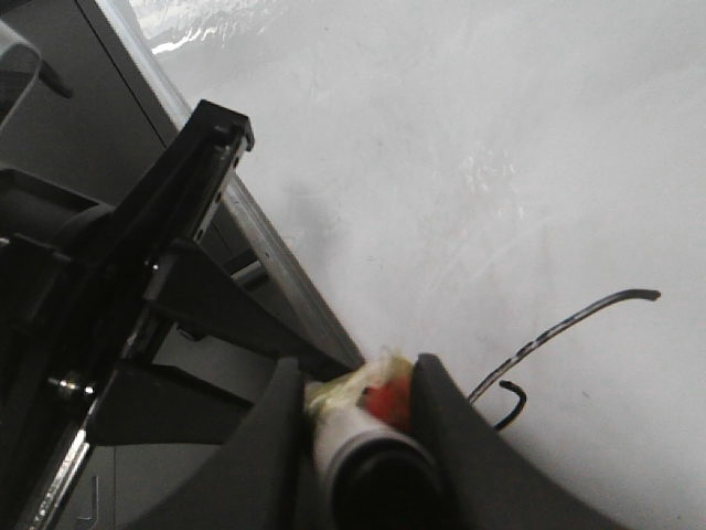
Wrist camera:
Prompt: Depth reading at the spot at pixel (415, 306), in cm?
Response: 24.1 centimeters

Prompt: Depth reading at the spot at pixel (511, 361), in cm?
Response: 20.7 centimeters

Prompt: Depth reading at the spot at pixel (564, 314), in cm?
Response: 19.5 centimeters

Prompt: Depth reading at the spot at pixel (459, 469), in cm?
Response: 7.1 centimeters

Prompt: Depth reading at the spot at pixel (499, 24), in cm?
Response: 22.6 centimeters

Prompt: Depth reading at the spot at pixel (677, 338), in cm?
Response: 17.1 centimeters

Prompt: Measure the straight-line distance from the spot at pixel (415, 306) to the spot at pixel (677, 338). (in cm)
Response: 10.3 centimeters

